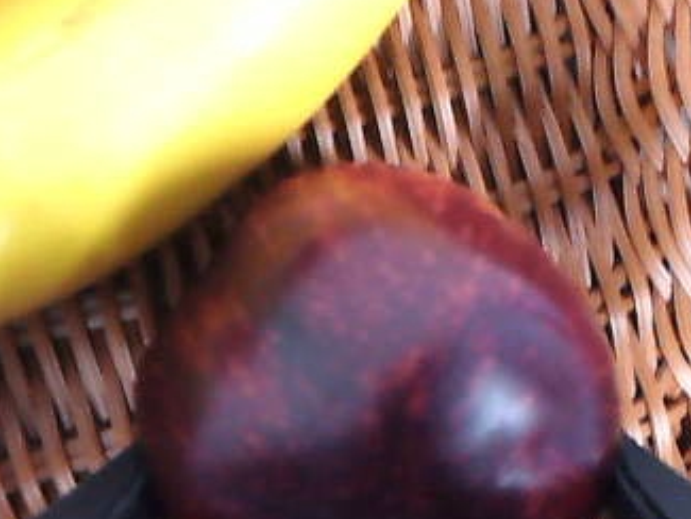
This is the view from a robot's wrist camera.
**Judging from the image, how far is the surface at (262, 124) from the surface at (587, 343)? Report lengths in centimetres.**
4.9 cm

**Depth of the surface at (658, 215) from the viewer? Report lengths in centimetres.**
15.8 cm

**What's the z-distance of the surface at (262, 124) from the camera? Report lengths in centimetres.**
12.2 cm

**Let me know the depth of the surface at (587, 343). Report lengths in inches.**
4.1 in

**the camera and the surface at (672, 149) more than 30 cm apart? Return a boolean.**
False

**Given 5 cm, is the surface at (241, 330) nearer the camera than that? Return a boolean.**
False

